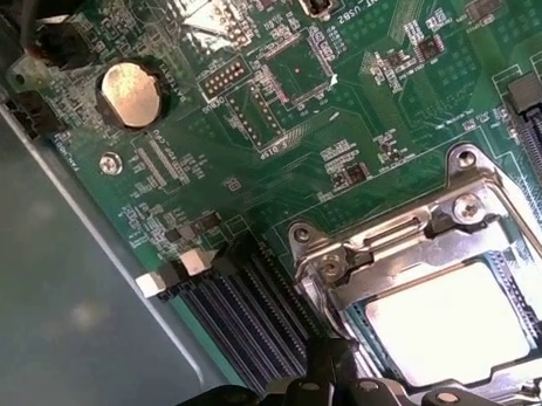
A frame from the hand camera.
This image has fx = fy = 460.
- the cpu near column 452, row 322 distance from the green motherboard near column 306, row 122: 3.1 inches
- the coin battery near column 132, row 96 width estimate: 0.8 inches
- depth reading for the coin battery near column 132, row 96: 5.6 inches
